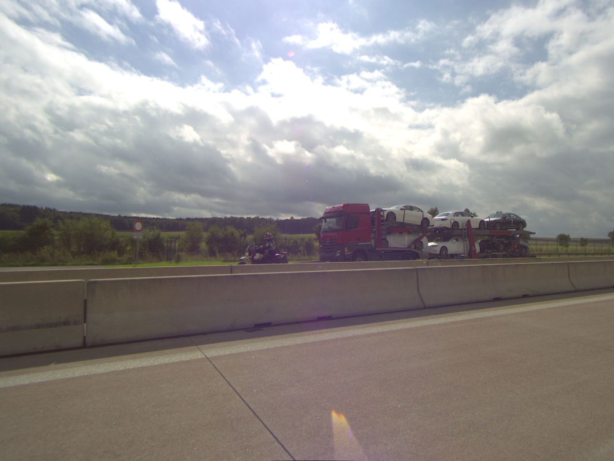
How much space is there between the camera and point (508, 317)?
688 centimetres

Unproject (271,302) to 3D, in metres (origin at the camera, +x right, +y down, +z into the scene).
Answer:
(-0.58, 1.14, 6.26)

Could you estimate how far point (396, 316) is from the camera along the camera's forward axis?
267 inches

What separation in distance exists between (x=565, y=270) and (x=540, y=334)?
659 cm

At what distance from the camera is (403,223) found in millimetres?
23756

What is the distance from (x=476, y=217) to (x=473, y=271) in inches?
814

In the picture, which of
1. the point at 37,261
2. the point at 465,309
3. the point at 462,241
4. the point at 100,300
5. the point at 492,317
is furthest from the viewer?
the point at 37,261

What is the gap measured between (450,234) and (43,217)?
57.9m

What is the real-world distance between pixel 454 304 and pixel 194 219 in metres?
66.7

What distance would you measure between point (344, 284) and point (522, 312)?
352 cm

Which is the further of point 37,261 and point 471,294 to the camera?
point 37,261

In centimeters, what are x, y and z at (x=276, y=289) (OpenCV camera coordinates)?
(-51, 96, 640)

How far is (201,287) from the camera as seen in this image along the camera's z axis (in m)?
5.77

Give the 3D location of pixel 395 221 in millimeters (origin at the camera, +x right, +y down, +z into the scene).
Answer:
(5479, -542, 23148)

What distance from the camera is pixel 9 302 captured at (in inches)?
183

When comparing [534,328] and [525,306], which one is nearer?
[534,328]

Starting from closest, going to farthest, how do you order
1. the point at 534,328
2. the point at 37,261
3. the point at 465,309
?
the point at 534,328, the point at 465,309, the point at 37,261

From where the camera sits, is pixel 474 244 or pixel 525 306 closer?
pixel 525 306

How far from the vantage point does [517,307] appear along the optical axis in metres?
7.81

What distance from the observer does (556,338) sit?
5.55 m

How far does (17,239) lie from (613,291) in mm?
66306

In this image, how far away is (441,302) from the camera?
805cm

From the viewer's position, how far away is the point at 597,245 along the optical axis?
58.8 meters
